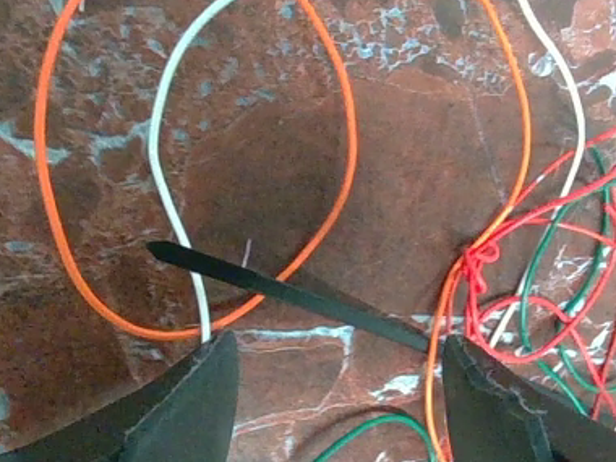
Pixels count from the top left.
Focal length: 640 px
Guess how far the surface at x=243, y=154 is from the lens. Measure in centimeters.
about 15.4 centimeters

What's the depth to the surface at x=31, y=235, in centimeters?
about 13.2 centimeters

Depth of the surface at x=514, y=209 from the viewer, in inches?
about 8.1 inches

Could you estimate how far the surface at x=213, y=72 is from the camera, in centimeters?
about 14.8 centimeters

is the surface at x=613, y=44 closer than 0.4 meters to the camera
yes

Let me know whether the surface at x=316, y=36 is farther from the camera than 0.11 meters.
yes

